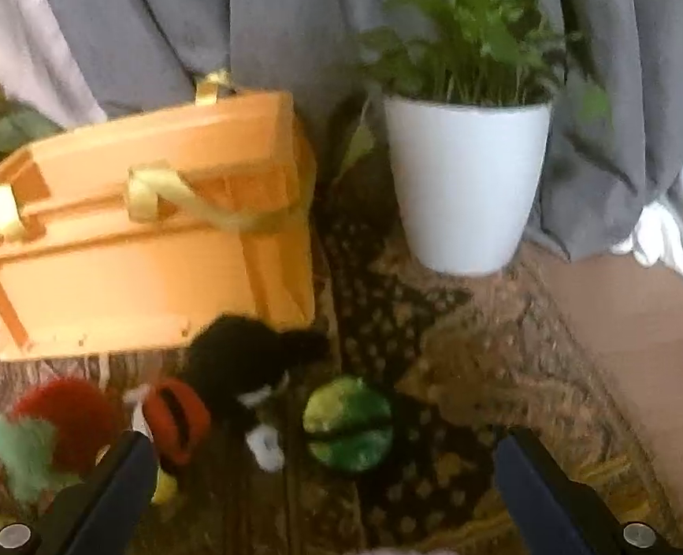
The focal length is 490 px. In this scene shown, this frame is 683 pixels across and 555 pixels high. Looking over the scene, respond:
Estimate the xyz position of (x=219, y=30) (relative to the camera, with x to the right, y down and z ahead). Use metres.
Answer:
(-0.124, -0.258, 0.448)

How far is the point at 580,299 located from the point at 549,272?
0.05 m

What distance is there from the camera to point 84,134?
0.43 m

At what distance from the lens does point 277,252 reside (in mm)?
340

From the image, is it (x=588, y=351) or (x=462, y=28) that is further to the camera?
(x=588, y=351)

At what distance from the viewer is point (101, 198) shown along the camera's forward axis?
0.28 m

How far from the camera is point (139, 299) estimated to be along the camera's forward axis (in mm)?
348

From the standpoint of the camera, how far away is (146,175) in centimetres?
27.3

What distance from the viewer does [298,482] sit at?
27.0cm

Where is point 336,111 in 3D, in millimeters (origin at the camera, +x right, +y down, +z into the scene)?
(-4, -175, 493)

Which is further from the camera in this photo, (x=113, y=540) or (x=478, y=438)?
(x=478, y=438)

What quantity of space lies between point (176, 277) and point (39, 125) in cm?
29.4

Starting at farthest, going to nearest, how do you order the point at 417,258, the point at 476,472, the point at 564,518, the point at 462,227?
the point at 417,258 > the point at 462,227 > the point at 476,472 > the point at 564,518

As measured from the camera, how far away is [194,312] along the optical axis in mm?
360

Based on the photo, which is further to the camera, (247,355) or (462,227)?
(462,227)

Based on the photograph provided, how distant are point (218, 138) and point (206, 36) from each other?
12.0 centimetres

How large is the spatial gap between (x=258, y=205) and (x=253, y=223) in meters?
0.01

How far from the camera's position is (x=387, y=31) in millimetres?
339

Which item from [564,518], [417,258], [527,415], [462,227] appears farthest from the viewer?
[417,258]

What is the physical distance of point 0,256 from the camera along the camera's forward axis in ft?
0.97

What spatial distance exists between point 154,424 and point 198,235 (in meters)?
0.13

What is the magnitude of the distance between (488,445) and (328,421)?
0.359 feet

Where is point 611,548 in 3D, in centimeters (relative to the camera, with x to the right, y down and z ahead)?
(4.6, 4.5, 6.3)
